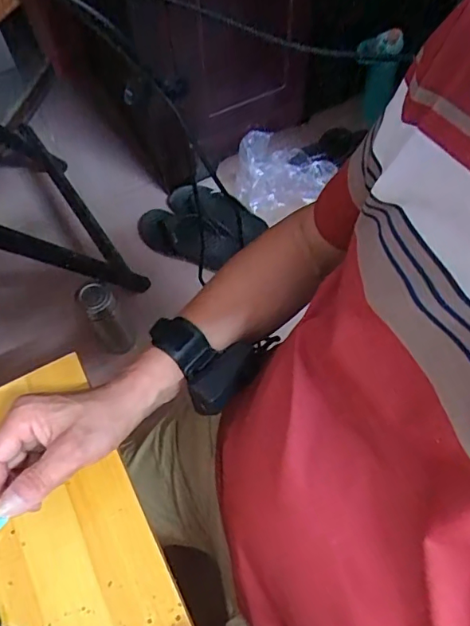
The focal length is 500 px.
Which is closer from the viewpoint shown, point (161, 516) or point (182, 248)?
point (161, 516)

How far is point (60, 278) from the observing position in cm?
114.1

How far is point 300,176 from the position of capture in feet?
4.056

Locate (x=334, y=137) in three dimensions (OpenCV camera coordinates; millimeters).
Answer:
(256, -453, 1287)

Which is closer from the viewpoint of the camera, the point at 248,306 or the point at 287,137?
the point at 248,306

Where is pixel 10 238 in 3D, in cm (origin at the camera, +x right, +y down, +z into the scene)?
(-34.0, -11.3, 75.7)

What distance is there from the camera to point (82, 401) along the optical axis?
38.8 centimetres

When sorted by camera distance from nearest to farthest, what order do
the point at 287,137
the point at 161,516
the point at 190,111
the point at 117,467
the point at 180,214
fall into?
the point at 117,467 < the point at 161,516 < the point at 190,111 < the point at 180,214 < the point at 287,137

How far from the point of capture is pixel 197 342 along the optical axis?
1.438 feet

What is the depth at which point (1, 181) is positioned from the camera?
48.40 inches

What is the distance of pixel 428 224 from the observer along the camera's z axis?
0.272m

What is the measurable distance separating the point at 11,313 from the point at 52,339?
0.101 meters

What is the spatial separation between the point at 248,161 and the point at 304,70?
245 millimetres

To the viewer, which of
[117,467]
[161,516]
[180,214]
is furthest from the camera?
[180,214]

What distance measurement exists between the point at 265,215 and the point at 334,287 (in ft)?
2.870

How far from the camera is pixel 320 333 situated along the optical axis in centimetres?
34.3

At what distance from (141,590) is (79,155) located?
3.622 ft

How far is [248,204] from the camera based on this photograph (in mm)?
1194

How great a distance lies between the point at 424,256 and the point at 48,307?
987mm

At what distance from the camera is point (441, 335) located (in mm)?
253

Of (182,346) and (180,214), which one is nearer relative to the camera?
(182,346)

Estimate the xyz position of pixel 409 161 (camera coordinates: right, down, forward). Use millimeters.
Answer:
(100, -87, 287)

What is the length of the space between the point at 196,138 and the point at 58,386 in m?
0.792
